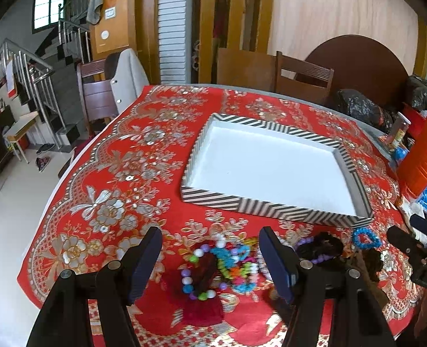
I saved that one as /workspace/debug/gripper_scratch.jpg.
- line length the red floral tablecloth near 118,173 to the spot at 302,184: 34.1 cm
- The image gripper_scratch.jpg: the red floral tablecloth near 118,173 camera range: 29.7 cm
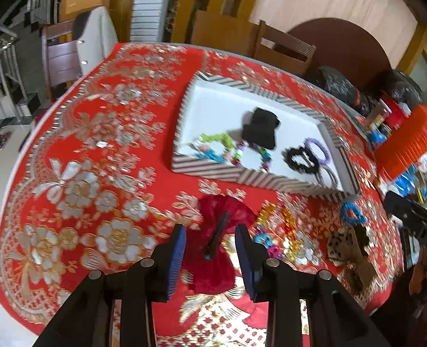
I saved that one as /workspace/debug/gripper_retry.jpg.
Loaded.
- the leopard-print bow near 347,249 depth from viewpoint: 18.6 cm
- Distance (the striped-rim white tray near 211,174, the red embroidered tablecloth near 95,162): 15.5 cm
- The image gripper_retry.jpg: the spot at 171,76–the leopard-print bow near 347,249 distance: 47.3 cm
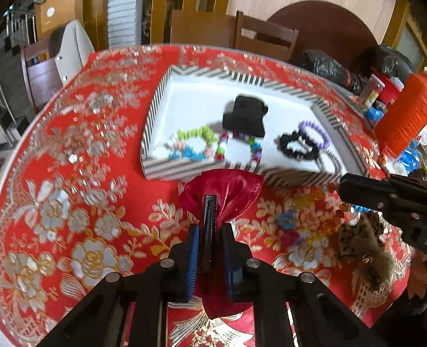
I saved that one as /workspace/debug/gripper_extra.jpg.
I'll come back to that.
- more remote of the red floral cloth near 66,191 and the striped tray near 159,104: The striped tray
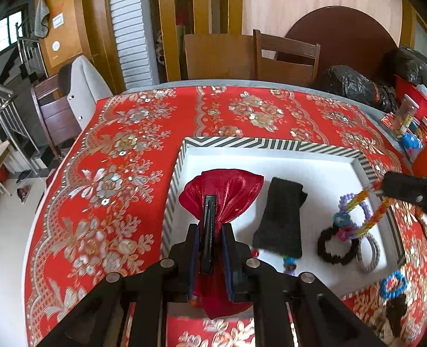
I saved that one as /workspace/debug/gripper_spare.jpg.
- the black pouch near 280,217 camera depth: 17.8 cm
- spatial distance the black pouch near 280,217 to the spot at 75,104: 95.6 cm
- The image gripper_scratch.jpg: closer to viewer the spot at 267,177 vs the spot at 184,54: The spot at 267,177
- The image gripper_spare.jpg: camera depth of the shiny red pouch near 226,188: 12.8 cm
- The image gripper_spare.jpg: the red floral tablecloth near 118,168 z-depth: 27.3 cm
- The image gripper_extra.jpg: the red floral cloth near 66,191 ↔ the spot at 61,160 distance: 5.7 cm
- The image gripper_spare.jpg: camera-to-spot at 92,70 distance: 57.7 cm
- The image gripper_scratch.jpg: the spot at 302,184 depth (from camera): 30.0 cm
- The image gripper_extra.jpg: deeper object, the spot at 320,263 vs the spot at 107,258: The spot at 320,263
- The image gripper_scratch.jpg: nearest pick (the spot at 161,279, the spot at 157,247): The spot at 157,247
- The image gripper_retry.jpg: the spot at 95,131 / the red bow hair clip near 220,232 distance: 23.1 cm
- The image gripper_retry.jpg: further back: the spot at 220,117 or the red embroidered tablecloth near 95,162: The spot at 220,117
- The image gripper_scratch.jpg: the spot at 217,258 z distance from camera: 18.3 cm
